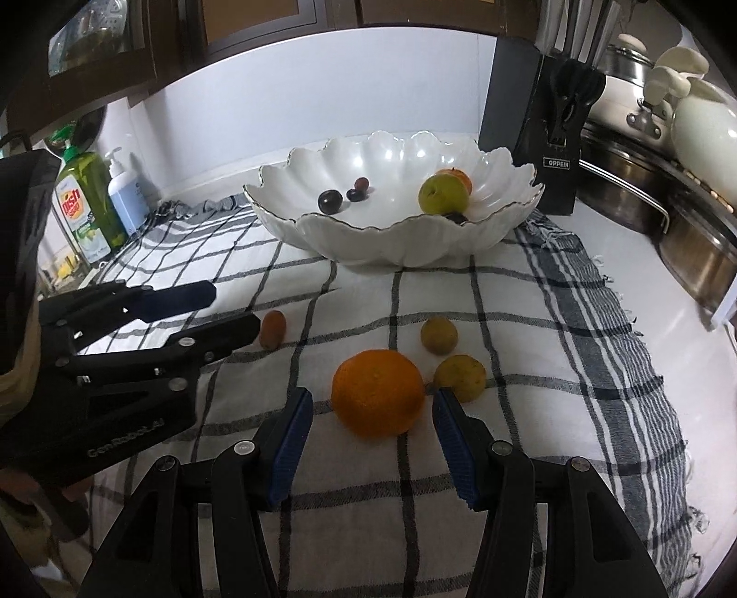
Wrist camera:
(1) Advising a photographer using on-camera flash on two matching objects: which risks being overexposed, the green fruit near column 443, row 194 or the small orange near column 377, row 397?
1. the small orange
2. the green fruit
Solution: 1
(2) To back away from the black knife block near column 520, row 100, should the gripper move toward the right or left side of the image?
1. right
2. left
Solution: 2
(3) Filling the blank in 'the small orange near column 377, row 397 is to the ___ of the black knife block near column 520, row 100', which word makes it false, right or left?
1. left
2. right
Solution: 2
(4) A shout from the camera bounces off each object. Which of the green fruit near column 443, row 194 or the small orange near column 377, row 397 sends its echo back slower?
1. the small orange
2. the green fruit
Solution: 2
